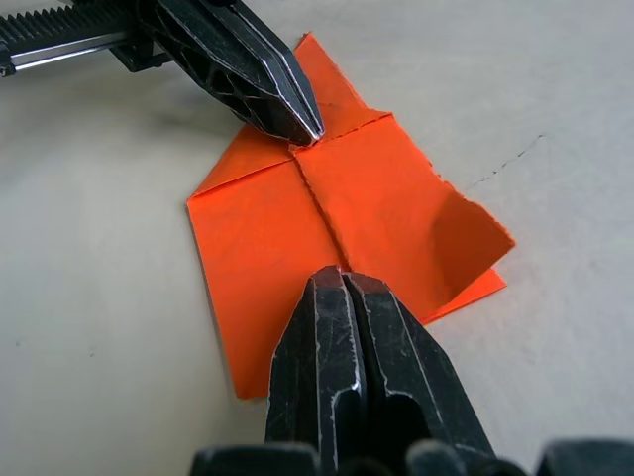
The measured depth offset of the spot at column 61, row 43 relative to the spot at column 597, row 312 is 24 millimeters.
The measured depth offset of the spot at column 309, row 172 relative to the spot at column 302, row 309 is 53 millimeters.
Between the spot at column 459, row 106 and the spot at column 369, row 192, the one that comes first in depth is the spot at column 369, row 192.
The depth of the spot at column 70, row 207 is 129 millimeters.
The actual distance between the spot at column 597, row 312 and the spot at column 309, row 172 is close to 92 millimeters.
